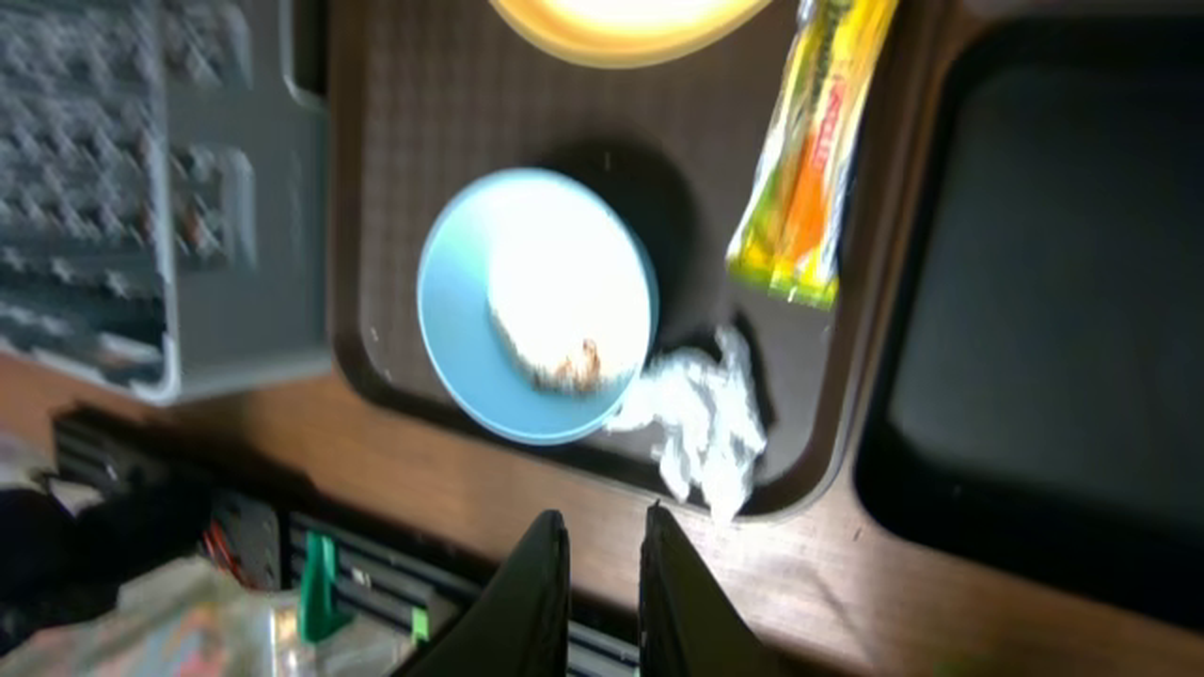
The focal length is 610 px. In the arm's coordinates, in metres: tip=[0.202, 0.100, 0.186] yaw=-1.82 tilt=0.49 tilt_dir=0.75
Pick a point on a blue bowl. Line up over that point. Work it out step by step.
Blue bowl: pixel (537, 416)
Where the gripper would land: (777, 348)
Error right in the picture ~ -0.106 m
Error up in the picture ~ -0.037 m
Picture right, in the arm's axes = (cos(yaw), sin(yaw)) = (cos(-1.82), sin(-1.82)) = (-0.247, -0.969)
Picture up, in the arm's axes = (-sin(yaw), cos(yaw)) = (0.969, -0.247)
Move = error right * picture right + error up * picture up = -0.106 * (-0.247, -0.969) + (-0.037) * (0.969, -0.247) = (-0.010, 0.112) m
Goal = tip + move = (0.202, 0.100) + (-0.010, 0.112) = (0.192, 0.212) m
Distance to move = sqrt((-0.010)**2 + 0.112**2) = 0.112 m
Already lined up (within 0.02 m)? 0.112 >= 0.02, so no
